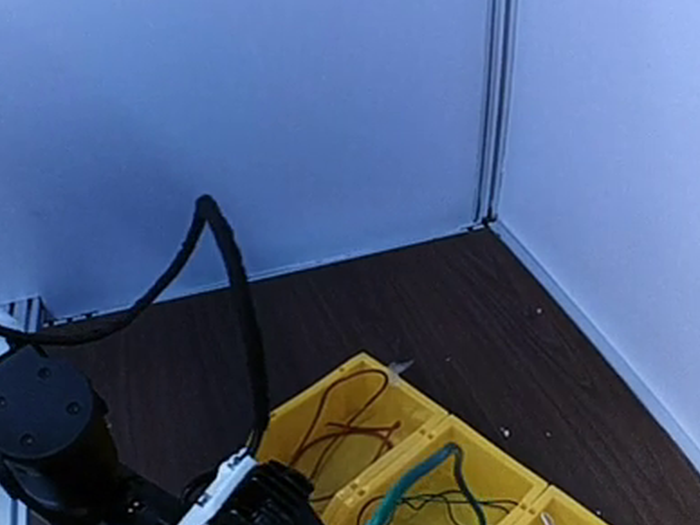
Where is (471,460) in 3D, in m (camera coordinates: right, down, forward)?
(0.118, 0.191, 0.563)

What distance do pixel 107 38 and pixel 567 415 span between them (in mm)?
698

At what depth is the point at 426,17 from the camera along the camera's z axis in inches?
30.84

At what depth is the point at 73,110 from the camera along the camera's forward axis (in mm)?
694

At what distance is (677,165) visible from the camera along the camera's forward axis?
0.582 meters

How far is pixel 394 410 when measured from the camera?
624mm

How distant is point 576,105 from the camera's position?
2.388 feet

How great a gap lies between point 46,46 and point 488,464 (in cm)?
67.0

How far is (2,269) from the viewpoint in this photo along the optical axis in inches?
30.69

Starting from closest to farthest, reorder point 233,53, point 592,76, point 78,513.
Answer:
point 78,513 → point 592,76 → point 233,53

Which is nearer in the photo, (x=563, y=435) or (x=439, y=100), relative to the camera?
(x=563, y=435)

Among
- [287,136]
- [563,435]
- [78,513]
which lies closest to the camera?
[78,513]

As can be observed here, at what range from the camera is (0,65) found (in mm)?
626

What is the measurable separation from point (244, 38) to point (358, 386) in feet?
1.440

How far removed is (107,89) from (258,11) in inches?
8.31

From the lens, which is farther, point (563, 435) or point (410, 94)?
point (410, 94)

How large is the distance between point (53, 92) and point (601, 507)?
782 millimetres

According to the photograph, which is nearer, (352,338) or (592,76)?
(592,76)

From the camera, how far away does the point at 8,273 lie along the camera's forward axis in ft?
2.583

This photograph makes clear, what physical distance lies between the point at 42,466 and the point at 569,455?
0.545m

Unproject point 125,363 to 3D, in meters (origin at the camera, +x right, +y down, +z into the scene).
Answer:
(-0.284, 0.130, 0.735)

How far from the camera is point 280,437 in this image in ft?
1.956

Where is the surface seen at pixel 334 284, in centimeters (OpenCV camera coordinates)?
(-2.1, 3.0, 85.5)
